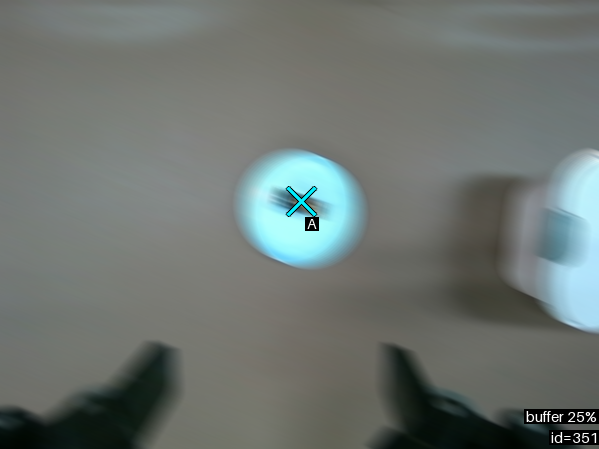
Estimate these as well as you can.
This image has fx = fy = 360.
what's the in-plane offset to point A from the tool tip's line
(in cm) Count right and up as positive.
(0.9, 6.8)
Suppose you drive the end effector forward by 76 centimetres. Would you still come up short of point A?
no
